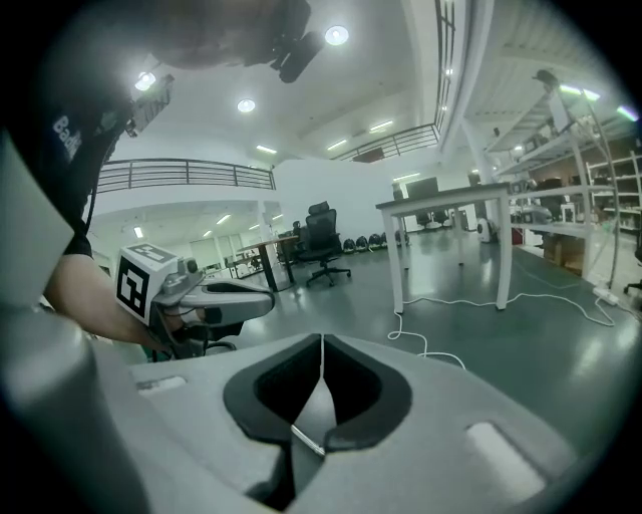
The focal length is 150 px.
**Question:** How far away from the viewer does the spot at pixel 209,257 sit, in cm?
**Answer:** 426.8

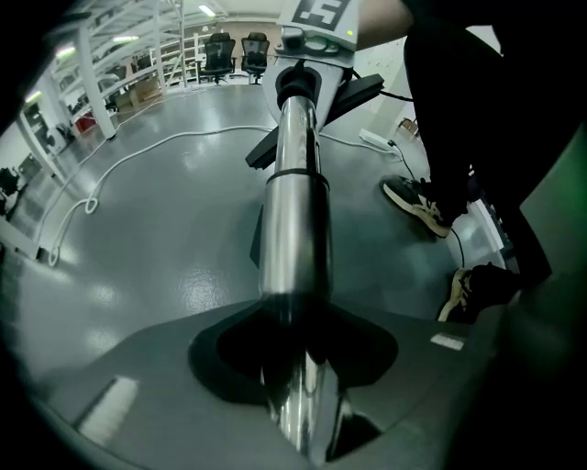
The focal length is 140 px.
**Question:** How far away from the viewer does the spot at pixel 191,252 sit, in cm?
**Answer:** 20.0

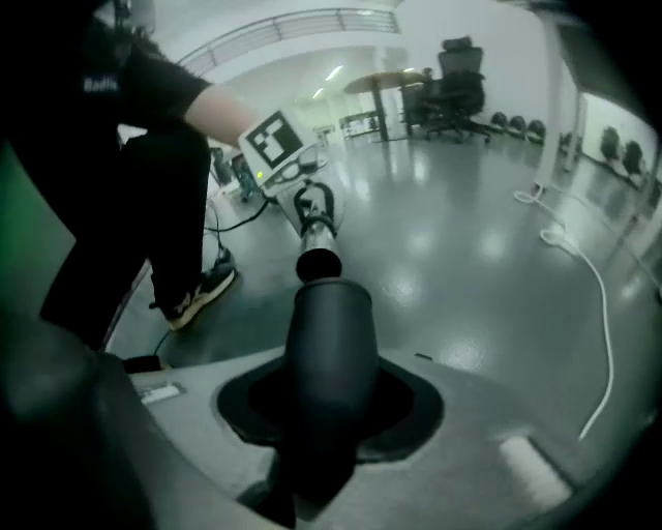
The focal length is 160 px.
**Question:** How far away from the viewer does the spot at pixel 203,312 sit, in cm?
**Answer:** 42.9

